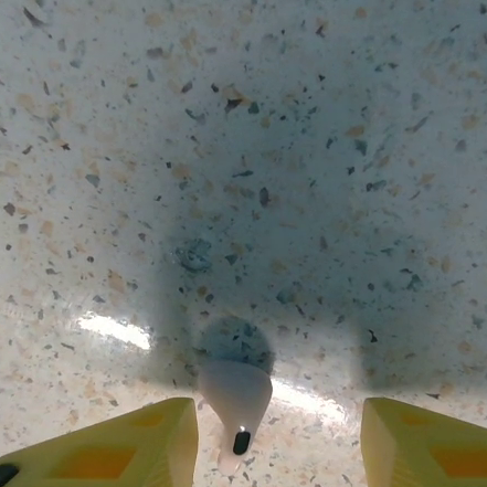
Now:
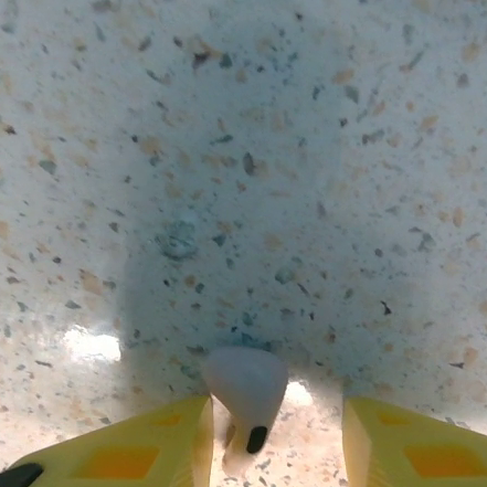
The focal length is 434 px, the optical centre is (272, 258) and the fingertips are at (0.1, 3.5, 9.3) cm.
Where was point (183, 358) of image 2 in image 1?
[188, 357]
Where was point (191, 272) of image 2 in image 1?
[204, 283]
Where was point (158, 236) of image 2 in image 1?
[178, 249]
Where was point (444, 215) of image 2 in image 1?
[433, 261]
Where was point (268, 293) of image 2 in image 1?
[269, 310]
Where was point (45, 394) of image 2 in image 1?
[65, 373]
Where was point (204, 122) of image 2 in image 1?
[230, 157]
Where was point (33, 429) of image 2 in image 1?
[51, 401]
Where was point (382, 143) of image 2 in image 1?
[383, 191]
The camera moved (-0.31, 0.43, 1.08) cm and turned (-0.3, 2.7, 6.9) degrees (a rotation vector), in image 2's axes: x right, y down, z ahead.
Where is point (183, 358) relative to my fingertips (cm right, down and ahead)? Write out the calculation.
Same point in image 1: (188, 357)
Lens distortion: small
With the camera's turn undone = (188, 357) rotated by (0.3, -2.7, -6.9) degrees = (179, 366)
Disparity in y = 366 - 358 = 8 px, too small to triangulate
Estimated depth ~ 8.9 cm
Right of the camera = (x - centre x) * depth / focal length = (183 - 272) * 8.9 / 434 = -1.8 cm
Down from the camera = (y - centre y) * depth / focal length = (358 - 258) * 8.9 / 434 = 2.1 cm
Offset = (right, down, depth) - fingertips = (-1.8, 2.1, 8.9) - (0.1, 3.5, 9.3) = (-1.9, -1.4, -0.4) cm
Between the fingers? maybe
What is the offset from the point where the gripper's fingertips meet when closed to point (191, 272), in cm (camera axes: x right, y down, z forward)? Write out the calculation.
Same point in image 1: (204, 283)
Lens distortion: small
With the camera's turn undone = (204, 283) rotated by (0.3, -2.7, -6.9) degrees = (186, 290)
Disparity in y = 290 - 272 = 18 px
Pixels from centre = 290 - 258 = 32 px
Depth = (focal length * move down - pixels from centre * move ahead) / disparity = (434 * 0.43 - 32 * 1.08) / 18 = (186.62 - 34.56) / 18 = 152.06 / 18 = 8.4 cm
Right of the camera = (x - centre x) * depth / focal length = (191 - 272) * 8.4 / 434 = -1.6 cm
Down from the camera = (y - centre y) * depth / focal length = (272 - 258) * 8.4 / 434 = 0.3 cm
Offset = (right, down, depth) - fingertips = (-1.6, 0.3, 8.4) - (0.1, 3.5, 9.3) = (-1.7, -3.2, -0.9) cm
Between the fingers? no
